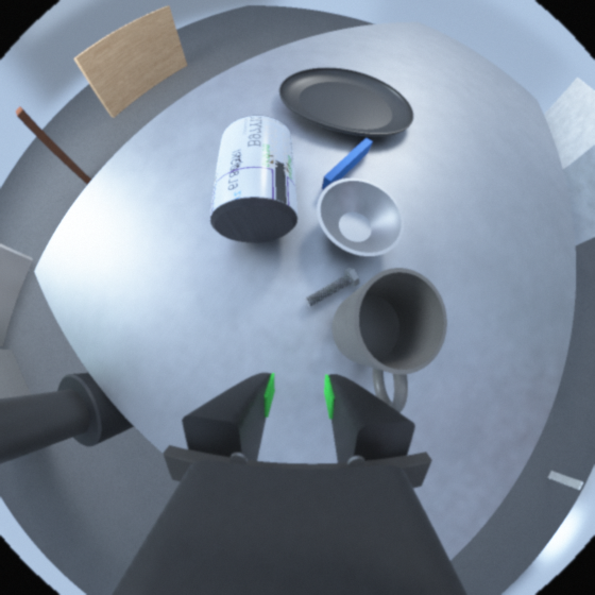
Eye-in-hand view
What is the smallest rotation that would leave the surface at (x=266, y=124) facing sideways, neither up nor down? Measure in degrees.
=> 70
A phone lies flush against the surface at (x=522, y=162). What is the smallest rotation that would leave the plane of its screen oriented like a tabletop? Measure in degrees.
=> 0
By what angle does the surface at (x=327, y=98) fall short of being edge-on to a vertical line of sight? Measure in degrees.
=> 90
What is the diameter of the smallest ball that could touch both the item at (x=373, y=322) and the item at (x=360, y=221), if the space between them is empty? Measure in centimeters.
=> 2.5
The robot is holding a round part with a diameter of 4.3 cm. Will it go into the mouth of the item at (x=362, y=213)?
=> Yes
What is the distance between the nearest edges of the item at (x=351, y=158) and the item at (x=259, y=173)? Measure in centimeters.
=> 3.2
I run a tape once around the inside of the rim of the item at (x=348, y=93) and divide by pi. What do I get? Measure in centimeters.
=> 20.5
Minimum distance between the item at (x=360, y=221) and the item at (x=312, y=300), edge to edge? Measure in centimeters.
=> 1.5
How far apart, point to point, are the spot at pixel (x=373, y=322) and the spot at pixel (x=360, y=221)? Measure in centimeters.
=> 10.3
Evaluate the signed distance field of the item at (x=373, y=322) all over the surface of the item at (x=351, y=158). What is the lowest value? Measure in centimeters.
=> 11.4
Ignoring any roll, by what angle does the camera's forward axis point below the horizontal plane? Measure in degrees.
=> 79
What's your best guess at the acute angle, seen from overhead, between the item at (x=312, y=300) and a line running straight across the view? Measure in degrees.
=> 30
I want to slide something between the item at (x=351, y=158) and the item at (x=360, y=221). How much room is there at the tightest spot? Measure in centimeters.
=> 1.2
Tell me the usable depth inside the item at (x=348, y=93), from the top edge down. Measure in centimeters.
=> 1.8
